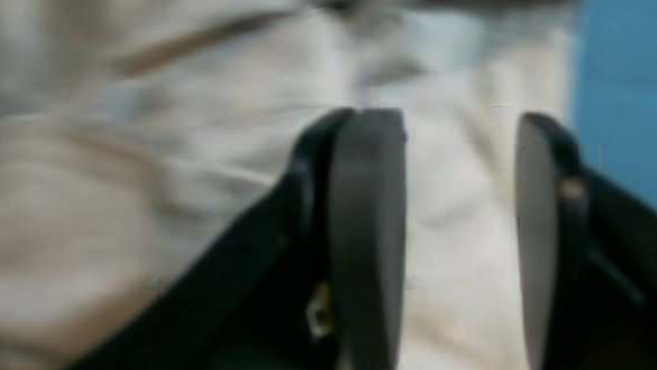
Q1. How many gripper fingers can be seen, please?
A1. Two fingers

Q2. Let me know the depth of the spot near (x=100, y=157). (Unit: millimeters)
A2. approximately 215 mm

Q3. Can you tell how far pixel (x=378, y=34) is from the camera (millimeters)?
A3. approximately 217 mm

Q4. Pixel (x=303, y=37) or pixel (x=341, y=209), which one's closer?
A4. pixel (x=341, y=209)

Q5. Measure the straight-line distance from the spot near (x=100, y=157) to pixel (x=487, y=356). (Unit: millimeters)
A5. approximately 145 mm

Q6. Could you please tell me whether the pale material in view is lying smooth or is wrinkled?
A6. The pale material is wrinkled.

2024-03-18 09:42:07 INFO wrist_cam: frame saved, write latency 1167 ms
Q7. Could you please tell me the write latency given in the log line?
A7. The write latency was 1167 ms.

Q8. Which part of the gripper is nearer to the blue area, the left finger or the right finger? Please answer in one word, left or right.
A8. Right

